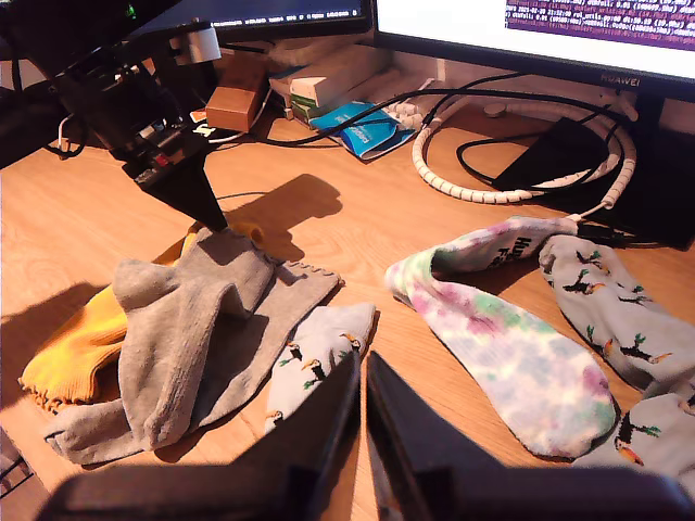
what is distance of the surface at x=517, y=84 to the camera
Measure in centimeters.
57.0 centimeters.
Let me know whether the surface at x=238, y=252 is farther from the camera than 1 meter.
no
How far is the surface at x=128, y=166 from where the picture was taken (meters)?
I'd estimate 0.388 meters.
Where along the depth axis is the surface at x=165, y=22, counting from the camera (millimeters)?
It's 585 millimeters away.
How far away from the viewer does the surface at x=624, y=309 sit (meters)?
About 0.319 meters from the camera.
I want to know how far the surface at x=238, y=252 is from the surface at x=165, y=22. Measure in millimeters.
It comes to 338 millimeters.
